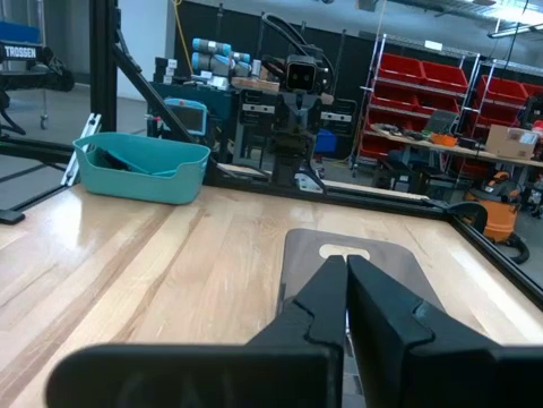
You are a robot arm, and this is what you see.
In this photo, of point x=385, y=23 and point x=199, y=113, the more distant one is point x=385, y=23.
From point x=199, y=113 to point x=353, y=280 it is 264.3 cm.
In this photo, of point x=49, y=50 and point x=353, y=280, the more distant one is point x=49, y=50.
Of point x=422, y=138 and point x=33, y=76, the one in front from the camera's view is point x=33, y=76.
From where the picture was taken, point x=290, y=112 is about 56.4 cm away.
